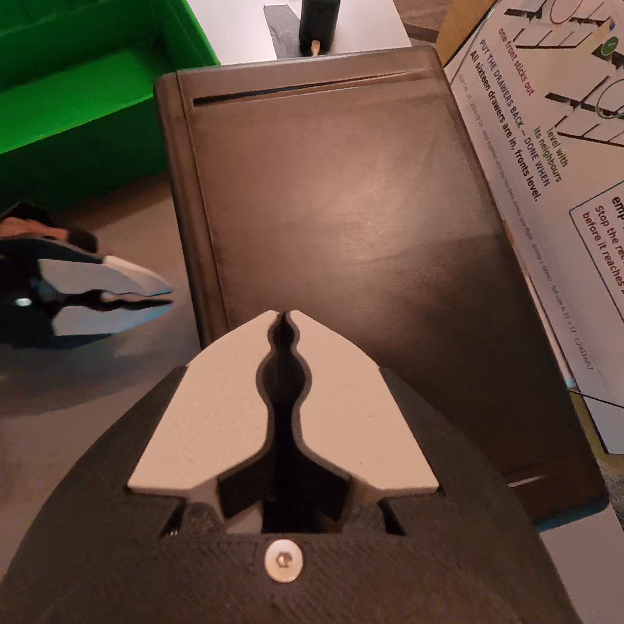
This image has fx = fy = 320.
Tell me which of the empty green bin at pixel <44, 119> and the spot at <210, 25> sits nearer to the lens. The empty green bin at pixel <44, 119> is closest.
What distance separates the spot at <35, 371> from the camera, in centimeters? About 31.2cm.
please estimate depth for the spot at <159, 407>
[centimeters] Around 7.7cm.
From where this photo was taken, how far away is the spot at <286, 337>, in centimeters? About 12.8cm.
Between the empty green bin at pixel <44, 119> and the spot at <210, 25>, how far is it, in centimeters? Somewhere around 25.4cm.
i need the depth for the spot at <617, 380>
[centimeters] Estimated at 19.6cm.
